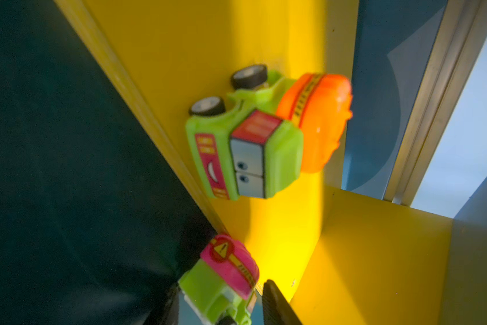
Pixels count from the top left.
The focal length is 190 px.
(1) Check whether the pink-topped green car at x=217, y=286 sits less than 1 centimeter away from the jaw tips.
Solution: no
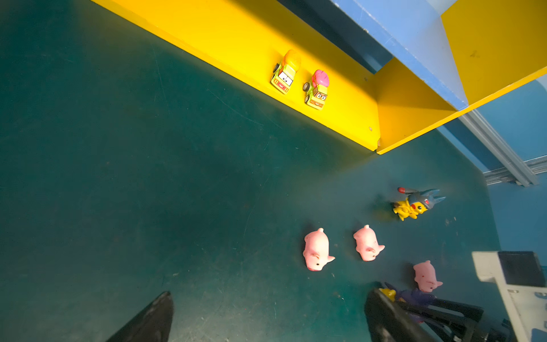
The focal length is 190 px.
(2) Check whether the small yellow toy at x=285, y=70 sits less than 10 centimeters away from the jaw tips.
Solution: no
